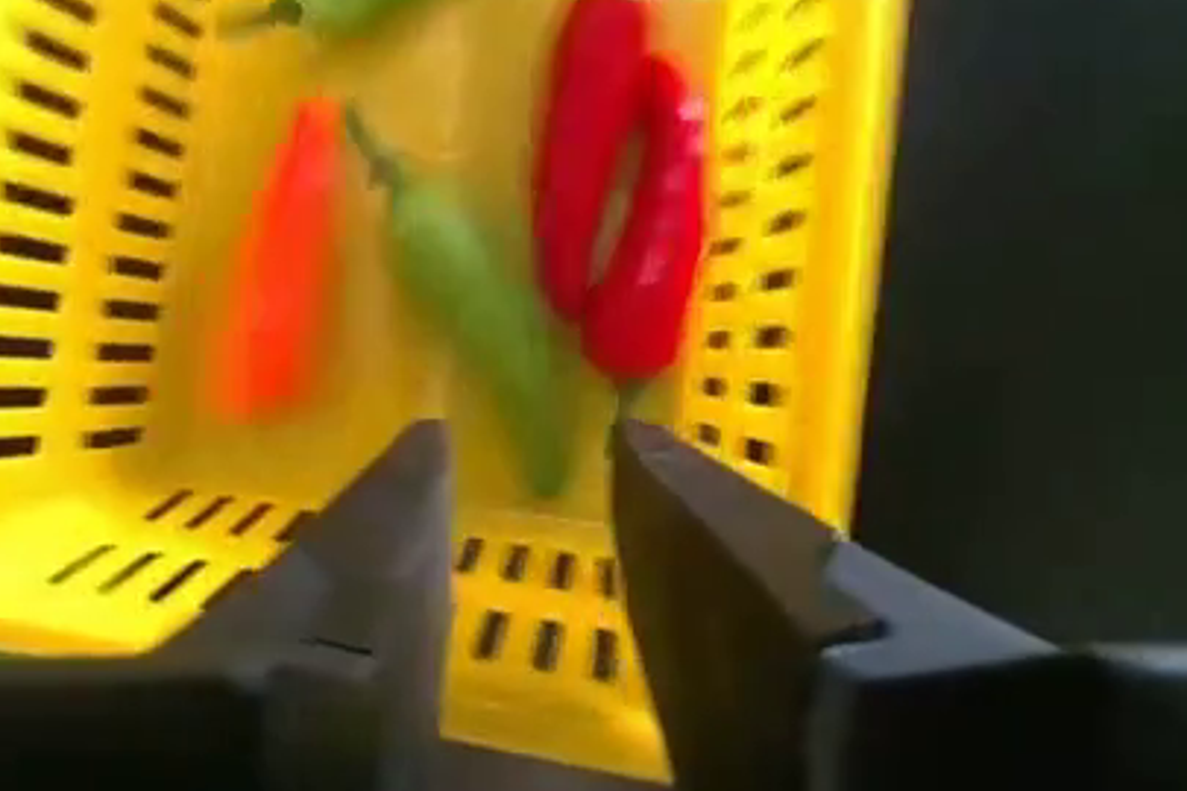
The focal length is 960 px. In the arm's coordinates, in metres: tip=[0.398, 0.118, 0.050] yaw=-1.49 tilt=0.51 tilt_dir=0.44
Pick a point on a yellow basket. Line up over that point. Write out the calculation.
Yellow basket: pixel (385, 209)
Where the gripper would land: (578, 446)
Gap right in the image: about -0.032 m
Gap up in the image: about 0.040 m
Image right, in the arm's axes = (cos(yaw), sin(yaw)) = (cos(-1.49), sin(-1.49)) = (0.081, -0.997)
Image up, in the arm's axes = (-sin(yaw), cos(yaw)) = (0.997, 0.081)
Move = gap right * image right + gap up * image up = -0.032 * (0.081, -0.997) + 0.040 * (0.997, 0.081) = (0.037, 0.035) m
New position = tip + move = (0.398, 0.118) + (0.037, 0.035) = (0.435, 0.153) m
Distance to move = sqrt(0.037^2 + 0.035^2) = 0.051 m
Lined up to begin with (within 0.02 m)? 0.051 >= 0.02, so no
